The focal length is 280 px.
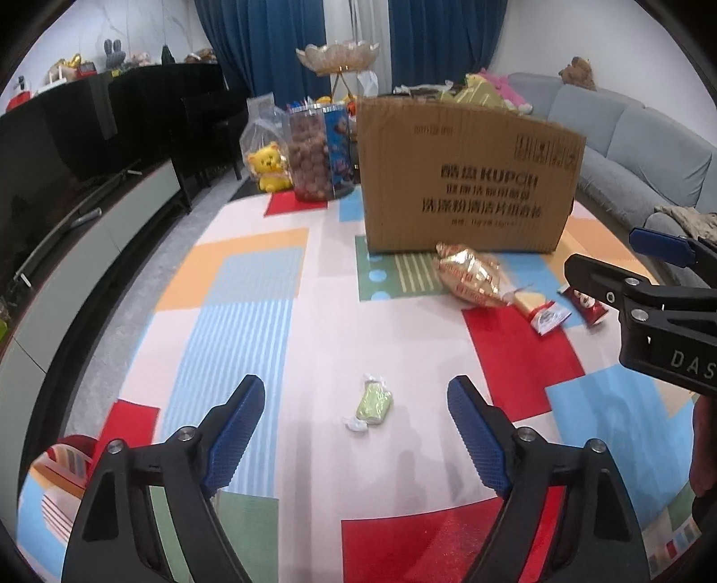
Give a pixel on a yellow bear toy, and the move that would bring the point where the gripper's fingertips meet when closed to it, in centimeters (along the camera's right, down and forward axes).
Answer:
(268, 165), offset (-14.5, -26.7, 27.2)

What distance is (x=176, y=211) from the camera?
1414 millimetres

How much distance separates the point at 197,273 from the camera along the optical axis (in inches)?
11.52

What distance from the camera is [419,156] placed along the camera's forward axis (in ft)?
0.66

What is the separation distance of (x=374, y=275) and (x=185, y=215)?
1719mm

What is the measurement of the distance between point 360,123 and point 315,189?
198 millimetres

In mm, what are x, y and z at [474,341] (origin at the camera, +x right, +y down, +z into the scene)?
(93, 28, 201)

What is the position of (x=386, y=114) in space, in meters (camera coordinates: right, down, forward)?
(0.024, -0.149, 0.178)

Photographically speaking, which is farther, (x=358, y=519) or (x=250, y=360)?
(x=250, y=360)

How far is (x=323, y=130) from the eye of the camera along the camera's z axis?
1.018 ft

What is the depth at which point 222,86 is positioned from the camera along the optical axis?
1.80m

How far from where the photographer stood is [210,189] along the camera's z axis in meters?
1.75

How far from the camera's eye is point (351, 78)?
181.3 cm

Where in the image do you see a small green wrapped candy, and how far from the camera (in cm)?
(373, 402), 16.5 cm

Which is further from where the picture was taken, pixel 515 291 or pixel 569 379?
pixel 515 291

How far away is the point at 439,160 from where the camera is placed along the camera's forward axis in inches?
8.02

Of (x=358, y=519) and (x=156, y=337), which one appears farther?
(x=156, y=337)

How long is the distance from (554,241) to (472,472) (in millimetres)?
269

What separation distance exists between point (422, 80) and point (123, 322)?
2.91m
